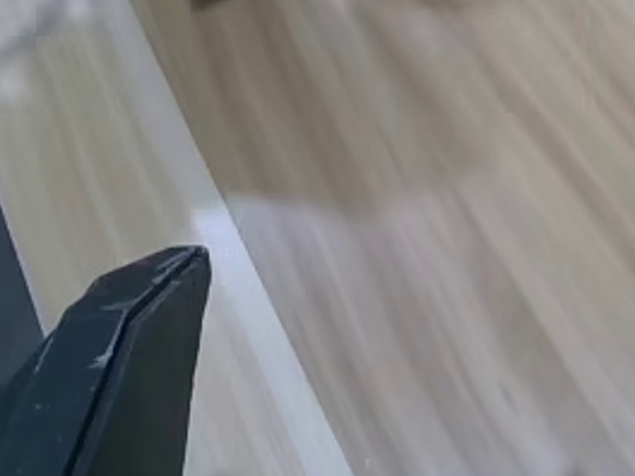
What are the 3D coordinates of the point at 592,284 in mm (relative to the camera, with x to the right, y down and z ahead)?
(70, 12, 235)

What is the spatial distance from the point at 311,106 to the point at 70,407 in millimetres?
189

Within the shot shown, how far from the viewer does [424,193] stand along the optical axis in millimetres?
254

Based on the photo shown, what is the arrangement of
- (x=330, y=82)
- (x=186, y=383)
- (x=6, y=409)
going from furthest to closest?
(x=330, y=82)
(x=186, y=383)
(x=6, y=409)

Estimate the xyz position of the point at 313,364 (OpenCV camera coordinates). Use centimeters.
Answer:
(0.0, 3.0, 23.4)

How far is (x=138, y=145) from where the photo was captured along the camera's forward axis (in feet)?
0.887

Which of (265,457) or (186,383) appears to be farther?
(265,457)

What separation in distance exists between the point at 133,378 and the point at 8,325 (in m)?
0.829

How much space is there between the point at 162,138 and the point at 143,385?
17.5 centimetres

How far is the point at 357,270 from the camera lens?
0.245 m

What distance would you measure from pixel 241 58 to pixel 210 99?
0.017 metres

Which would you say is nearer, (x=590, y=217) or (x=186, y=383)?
(x=186, y=383)

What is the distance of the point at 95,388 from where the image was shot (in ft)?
0.309

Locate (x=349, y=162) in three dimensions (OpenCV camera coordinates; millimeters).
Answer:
(10, -21, 261)

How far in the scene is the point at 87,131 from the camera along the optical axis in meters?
0.274

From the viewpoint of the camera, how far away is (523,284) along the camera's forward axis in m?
0.237

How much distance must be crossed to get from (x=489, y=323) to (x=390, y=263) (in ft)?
0.098

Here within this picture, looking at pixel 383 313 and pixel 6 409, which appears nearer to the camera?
pixel 6 409

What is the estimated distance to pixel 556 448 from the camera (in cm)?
21.6

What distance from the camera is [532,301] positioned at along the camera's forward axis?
0.770ft

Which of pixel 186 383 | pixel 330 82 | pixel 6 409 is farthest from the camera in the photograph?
pixel 330 82

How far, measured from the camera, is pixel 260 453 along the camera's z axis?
0.224m
